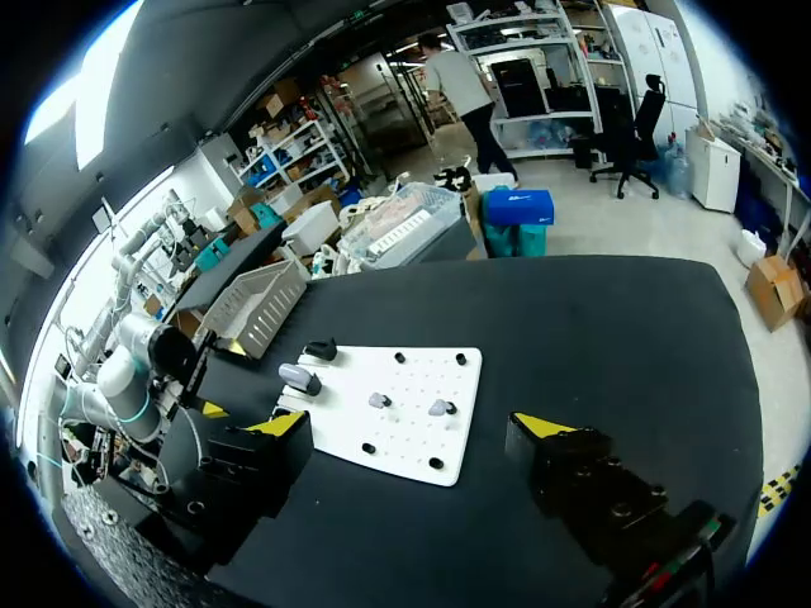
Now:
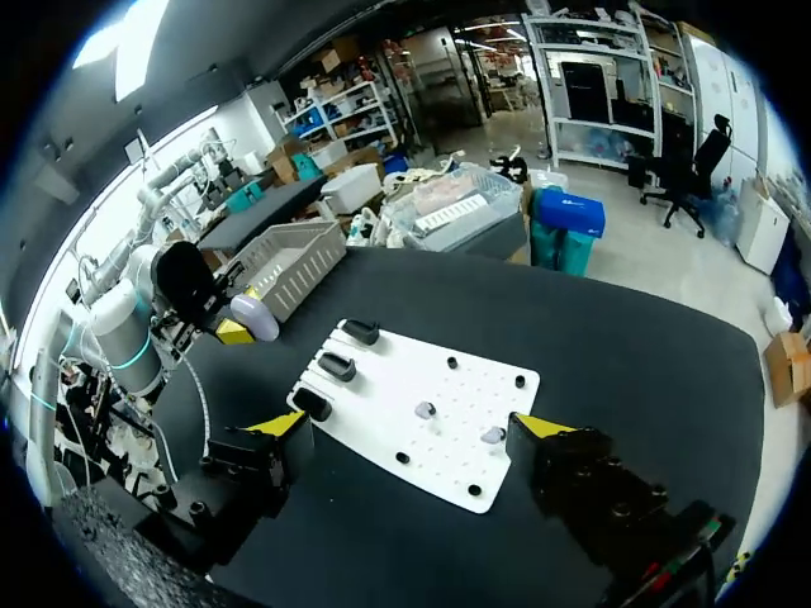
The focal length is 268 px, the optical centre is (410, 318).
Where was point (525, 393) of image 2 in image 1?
[468, 369]
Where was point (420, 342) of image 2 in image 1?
[371, 348]
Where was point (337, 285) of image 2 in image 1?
[301, 316]
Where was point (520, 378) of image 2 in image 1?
[460, 355]
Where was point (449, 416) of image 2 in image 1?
[404, 403]
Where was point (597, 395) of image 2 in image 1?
[543, 357]
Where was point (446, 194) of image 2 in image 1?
[394, 216]
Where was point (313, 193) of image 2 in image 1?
[275, 239]
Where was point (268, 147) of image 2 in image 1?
[227, 201]
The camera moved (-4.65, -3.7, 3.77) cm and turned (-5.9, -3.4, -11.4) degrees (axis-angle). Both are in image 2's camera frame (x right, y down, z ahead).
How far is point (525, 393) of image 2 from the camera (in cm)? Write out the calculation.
Same point in image 1: (468, 369)
Lens distortion: too large to triangulate
Depth: about 25.4 cm
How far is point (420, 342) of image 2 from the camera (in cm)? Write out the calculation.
Same point in image 1: (371, 348)
Lens distortion: small
Corrected for the turn = (371, 348) rotated by (5.9, 3.4, 11.4) degrees = (385, 314)
Shift in x = 385 - 420 = -35 px
Pixels from centre = 385 - 410 = -25 px
Depth = (focal length * move right - pixels from centre * move ahead) / shift = (268 * (-4.65) - (-25) * 3.77) / (-35) = (-1246.2 - (-94.25)) / (-35) = -1151.95 / (-35) = 32.9 cm
